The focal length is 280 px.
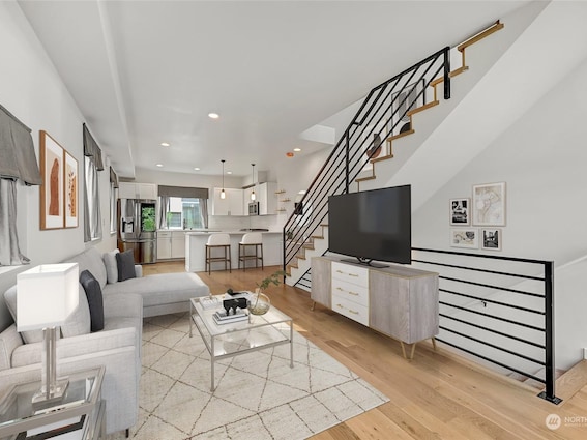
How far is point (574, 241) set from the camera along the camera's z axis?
9.09 feet

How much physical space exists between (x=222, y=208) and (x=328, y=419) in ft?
25.4

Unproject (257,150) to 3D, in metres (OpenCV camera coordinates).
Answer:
(-0.77, -1.47, 5.92)

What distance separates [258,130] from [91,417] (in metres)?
4.16

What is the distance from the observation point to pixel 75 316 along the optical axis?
1710mm

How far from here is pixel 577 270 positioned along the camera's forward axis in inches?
108

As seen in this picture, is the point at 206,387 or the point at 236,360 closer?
the point at 206,387

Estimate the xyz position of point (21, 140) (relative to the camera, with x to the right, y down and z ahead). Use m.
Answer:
(-1.71, -0.50, 1.74)

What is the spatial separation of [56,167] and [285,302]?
317cm

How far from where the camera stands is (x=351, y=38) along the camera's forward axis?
2.37 metres

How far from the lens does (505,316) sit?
3344mm

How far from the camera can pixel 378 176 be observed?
3.36m

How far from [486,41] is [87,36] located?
3.09 meters

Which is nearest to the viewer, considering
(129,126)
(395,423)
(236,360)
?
(395,423)

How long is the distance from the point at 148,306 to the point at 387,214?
2.83 metres

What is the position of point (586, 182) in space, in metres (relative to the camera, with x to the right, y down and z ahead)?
(2.76, -0.35, 2.67)

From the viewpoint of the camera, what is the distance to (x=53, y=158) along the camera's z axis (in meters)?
2.39

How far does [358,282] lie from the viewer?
3095 mm

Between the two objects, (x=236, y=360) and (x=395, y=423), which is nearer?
(x=395, y=423)

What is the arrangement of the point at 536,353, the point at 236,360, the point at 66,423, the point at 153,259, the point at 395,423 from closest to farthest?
1. the point at 66,423
2. the point at 395,423
3. the point at 236,360
4. the point at 536,353
5. the point at 153,259

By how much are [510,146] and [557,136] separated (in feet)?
1.33

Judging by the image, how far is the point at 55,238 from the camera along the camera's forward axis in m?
2.52

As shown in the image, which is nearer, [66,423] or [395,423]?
[66,423]
